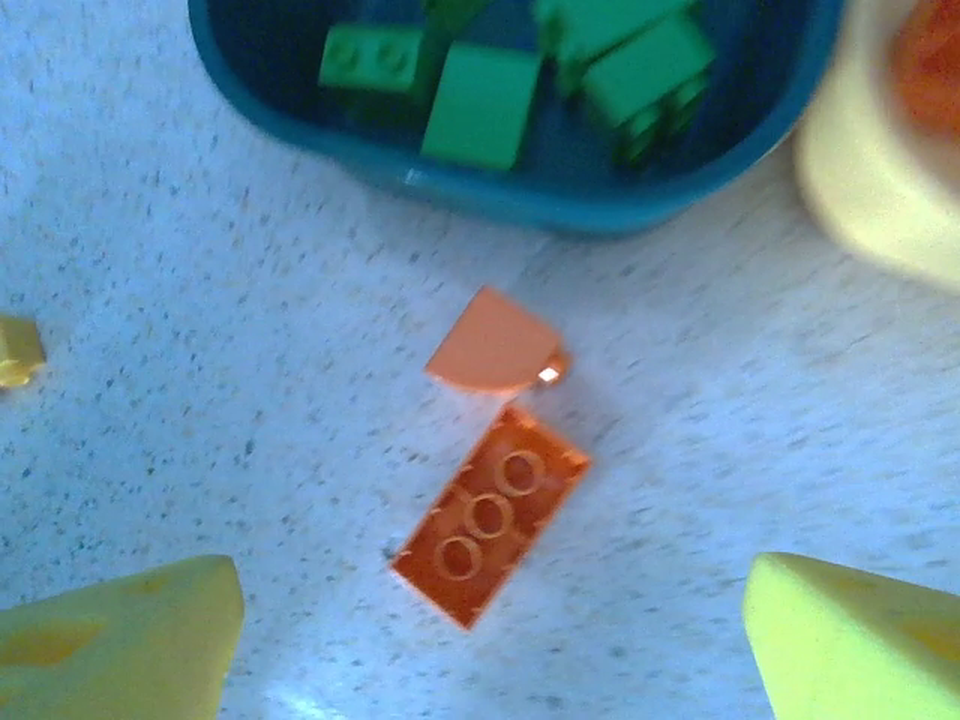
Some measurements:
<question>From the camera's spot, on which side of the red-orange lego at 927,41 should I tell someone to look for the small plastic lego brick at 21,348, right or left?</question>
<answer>Left</answer>
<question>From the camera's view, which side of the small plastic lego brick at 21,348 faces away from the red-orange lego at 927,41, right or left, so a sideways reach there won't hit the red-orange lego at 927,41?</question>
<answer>Left</answer>
